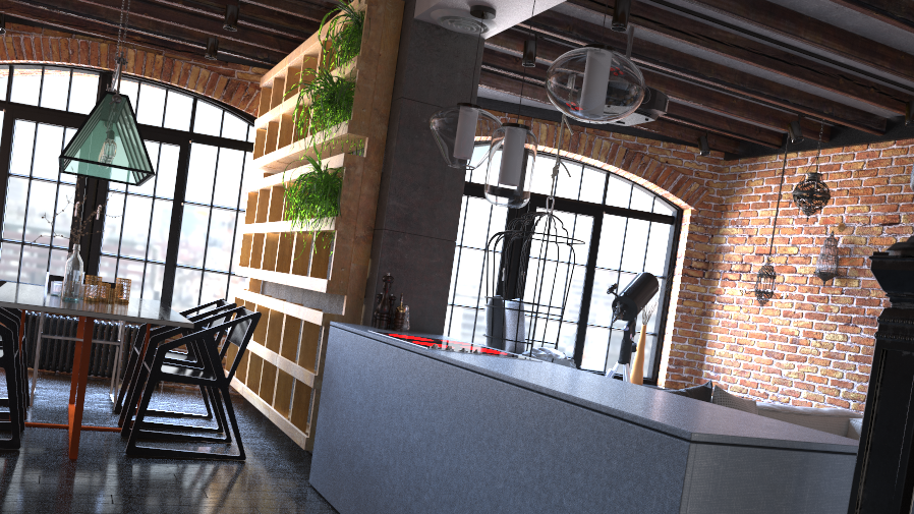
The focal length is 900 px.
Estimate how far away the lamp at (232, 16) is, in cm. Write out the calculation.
Edges: (232, 4), (229, 32)
Actual size ~ 17.6 cm
Size in pixels = sqrt((232 - 229)**2 + (32 - 4)**2) = 28 px
Distance from the camera = focal length * actual size / size in pixels = 900 * 17.6 / 28 = 565.7 cm
